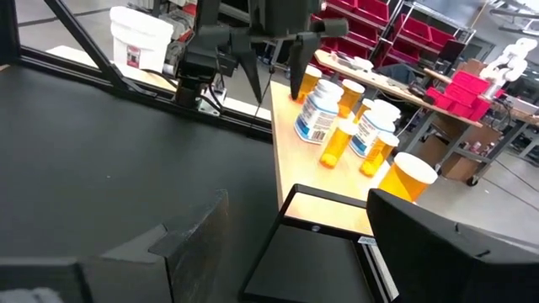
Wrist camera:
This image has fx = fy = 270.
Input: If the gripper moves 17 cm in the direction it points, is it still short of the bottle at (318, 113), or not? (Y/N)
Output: Y
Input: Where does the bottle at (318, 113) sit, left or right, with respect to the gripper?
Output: right
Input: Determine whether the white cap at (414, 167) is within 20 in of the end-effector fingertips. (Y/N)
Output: Y
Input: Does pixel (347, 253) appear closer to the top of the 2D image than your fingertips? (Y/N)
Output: N
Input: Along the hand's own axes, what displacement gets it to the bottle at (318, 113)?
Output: right 5.5 cm, down 2.6 cm and forward 27.5 cm
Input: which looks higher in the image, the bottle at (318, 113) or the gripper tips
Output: the bottle at (318, 113)
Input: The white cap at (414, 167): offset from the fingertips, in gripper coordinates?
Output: right 14.4 cm, down 6.2 cm and forward 17.3 cm
